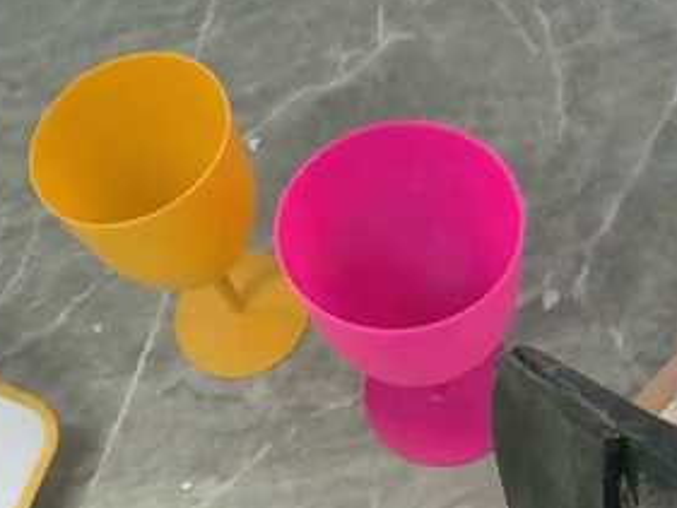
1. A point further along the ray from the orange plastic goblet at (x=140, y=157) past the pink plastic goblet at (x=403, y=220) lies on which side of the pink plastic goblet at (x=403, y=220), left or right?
right
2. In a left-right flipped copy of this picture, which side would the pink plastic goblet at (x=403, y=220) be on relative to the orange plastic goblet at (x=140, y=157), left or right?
left
